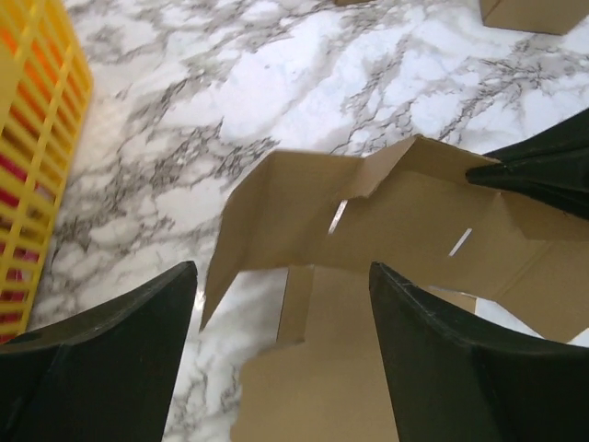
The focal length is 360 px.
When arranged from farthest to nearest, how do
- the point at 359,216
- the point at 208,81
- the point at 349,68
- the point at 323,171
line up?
1. the point at 349,68
2. the point at 208,81
3. the point at 359,216
4. the point at 323,171

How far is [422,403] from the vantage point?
88mm

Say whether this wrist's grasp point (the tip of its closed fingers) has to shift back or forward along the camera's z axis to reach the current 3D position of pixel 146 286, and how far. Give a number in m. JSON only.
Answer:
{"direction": "back", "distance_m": 0.035}

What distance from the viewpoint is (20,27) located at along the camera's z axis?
206mm

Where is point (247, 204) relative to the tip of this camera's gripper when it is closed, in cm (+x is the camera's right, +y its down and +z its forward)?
(-2.3, -3.1, 6.1)

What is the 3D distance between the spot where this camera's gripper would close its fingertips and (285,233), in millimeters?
101

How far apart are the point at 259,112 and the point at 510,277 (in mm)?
268

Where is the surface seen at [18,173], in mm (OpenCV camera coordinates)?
(-180, -34, 231)

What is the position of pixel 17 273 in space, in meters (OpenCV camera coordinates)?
(-0.196, 0.034, 0.250)

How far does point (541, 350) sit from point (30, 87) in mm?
282

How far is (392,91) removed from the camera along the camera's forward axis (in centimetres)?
37.8

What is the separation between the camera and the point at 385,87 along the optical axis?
1.239ft

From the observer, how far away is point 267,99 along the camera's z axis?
354 millimetres

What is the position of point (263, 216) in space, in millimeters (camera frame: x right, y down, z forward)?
(-22, -6, 235)

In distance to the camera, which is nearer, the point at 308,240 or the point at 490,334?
the point at 490,334

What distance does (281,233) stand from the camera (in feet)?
0.815

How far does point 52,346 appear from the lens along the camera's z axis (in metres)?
0.065

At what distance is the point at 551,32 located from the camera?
1.398 ft

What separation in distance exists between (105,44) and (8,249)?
218 millimetres

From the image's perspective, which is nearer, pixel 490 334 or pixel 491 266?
pixel 490 334

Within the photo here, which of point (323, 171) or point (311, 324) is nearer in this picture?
point (323, 171)

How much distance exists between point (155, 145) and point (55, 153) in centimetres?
8.0

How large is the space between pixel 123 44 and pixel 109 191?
148mm

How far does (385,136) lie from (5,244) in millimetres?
324

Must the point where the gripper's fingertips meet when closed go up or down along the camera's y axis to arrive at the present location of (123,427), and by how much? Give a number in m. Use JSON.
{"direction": "down", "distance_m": 0.031}

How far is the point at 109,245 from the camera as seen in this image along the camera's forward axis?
0.303 meters

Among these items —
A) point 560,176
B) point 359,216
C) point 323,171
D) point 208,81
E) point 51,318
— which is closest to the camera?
point 560,176
